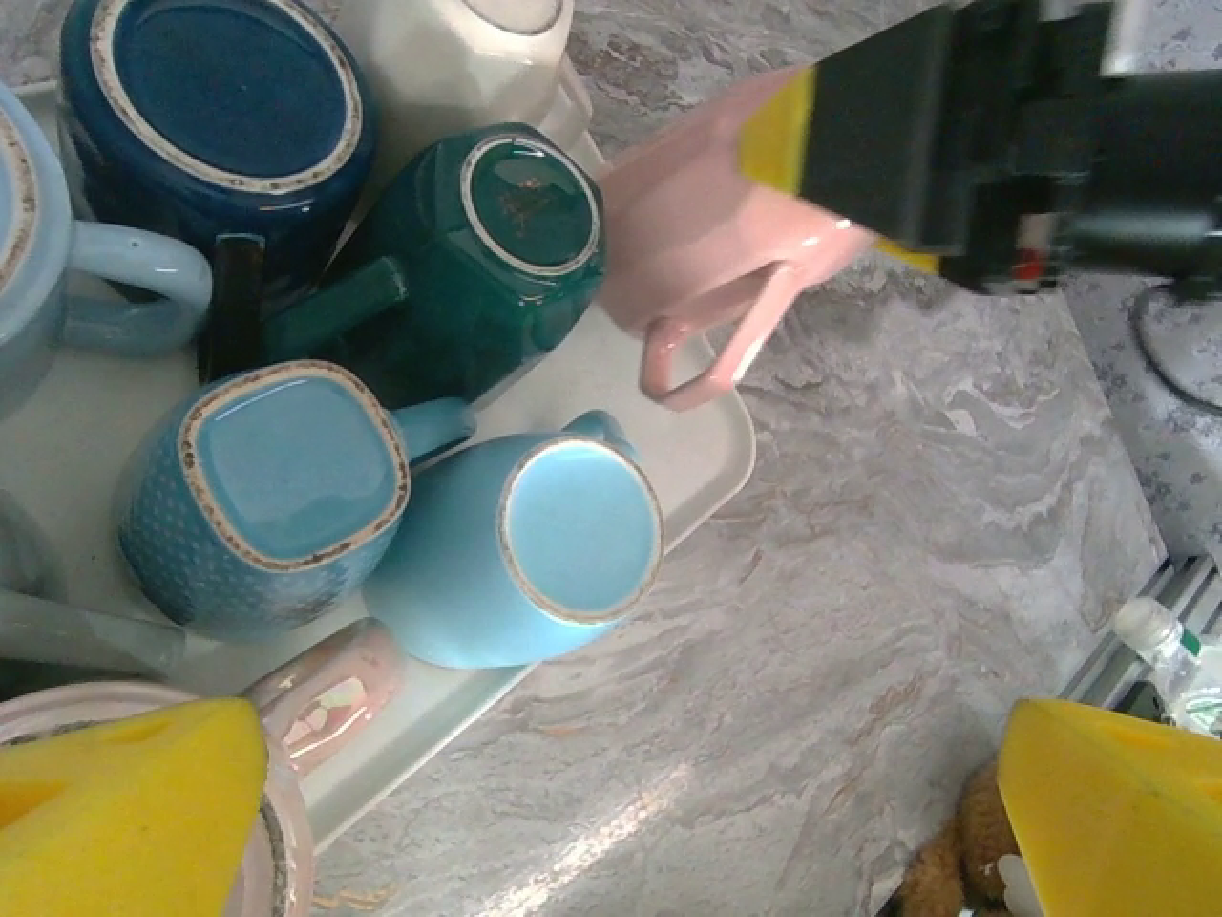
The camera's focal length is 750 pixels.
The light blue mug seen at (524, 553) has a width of 6.8 cm.
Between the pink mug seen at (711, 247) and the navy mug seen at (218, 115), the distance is 15.5 cm.
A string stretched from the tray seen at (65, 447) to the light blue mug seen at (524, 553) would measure 16.1 cm.
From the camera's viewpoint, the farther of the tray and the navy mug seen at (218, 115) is the tray.
